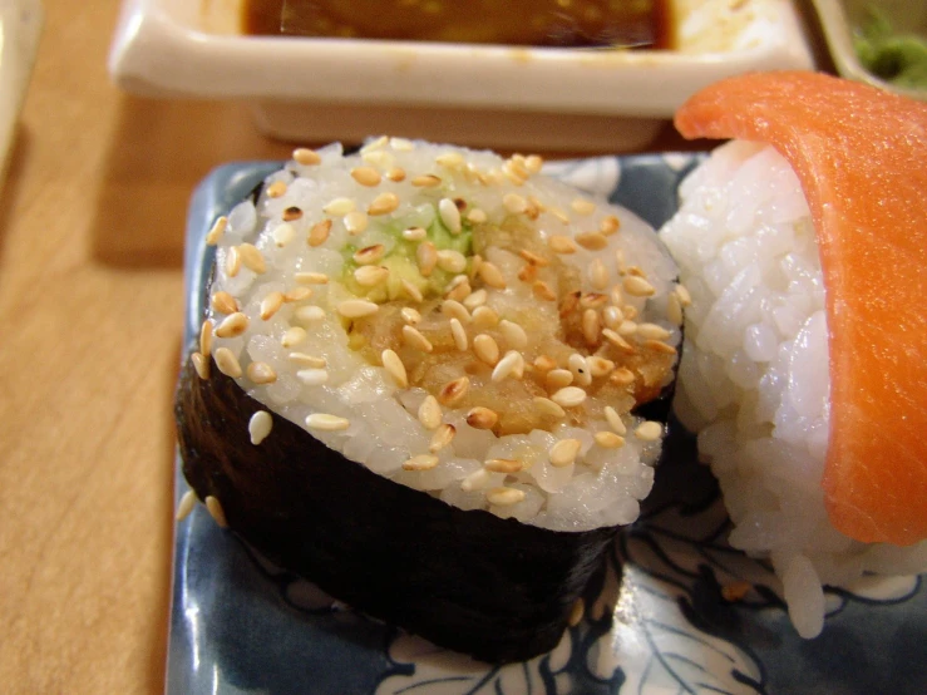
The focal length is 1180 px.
Not the pixel distance, the real one: how far is point (877, 168) from the sushi roll at (432, 385), in centimetres? Return JSON.
Answer:
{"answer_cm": 4.1}
For this image, determine the depth of the sushi roll at (432, 385). [centimetres] Return JSON.
Answer:
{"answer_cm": 9.3}
Can you estimate how far point (887, 498) is from point (557, 389), in centimetres? Return JSON.
Answer:
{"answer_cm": 2.7}
Estimate depth: point (557, 389). [centimetres] Return JSON.
Answer:
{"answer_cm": 9.4}
Please report the distance between the lens and point (831, 143). [centimetres] Return JSON.
Answer:
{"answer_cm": 10.1}
